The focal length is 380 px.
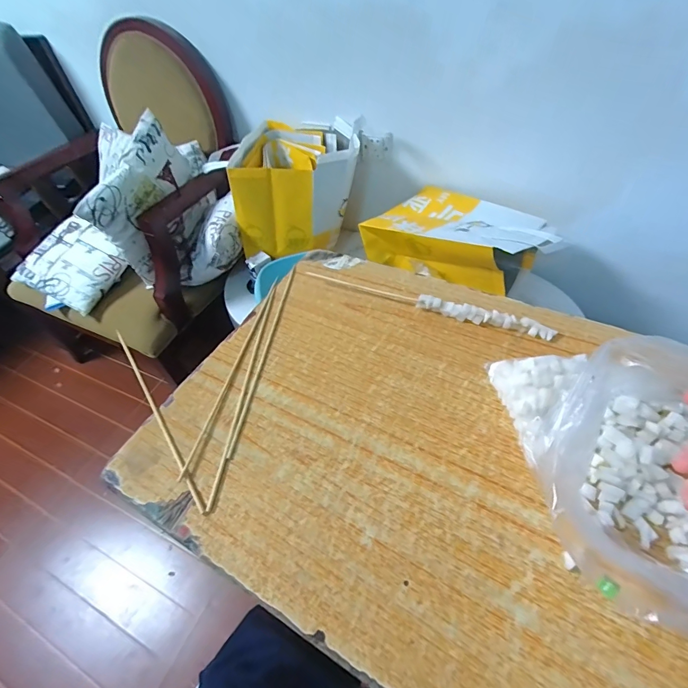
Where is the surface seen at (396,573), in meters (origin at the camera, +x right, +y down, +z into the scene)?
(0.041, 0.178, 0.298)

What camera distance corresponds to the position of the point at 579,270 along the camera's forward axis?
1.023 meters

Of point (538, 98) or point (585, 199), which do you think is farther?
point (585, 199)

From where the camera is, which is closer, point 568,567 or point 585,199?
point 568,567

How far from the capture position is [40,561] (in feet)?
3.591

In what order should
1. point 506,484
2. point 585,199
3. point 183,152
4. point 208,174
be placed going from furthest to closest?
1. point 183,152
2. point 208,174
3. point 585,199
4. point 506,484

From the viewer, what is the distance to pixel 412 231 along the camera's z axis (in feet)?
2.760

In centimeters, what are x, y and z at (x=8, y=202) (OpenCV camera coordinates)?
(-108.7, -45.9, 124.2)

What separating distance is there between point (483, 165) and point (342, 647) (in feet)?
3.436

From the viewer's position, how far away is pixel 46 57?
4.750 feet

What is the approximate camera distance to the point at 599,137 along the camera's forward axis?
0.846 m

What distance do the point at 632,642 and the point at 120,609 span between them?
3.822ft

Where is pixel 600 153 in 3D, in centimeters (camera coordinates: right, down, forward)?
(57.9, -42.9, 86.6)

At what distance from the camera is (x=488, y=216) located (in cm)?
92.6

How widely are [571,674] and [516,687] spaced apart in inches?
1.50

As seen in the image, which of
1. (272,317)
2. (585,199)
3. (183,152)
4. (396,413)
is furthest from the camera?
(183,152)

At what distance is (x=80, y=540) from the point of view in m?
1.113

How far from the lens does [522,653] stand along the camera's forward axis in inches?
10.26

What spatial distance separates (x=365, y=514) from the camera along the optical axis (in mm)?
328

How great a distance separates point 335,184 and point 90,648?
1292 mm

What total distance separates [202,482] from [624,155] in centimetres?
105.0

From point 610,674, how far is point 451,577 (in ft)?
0.353

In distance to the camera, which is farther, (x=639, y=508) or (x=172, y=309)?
(x=172, y=309)
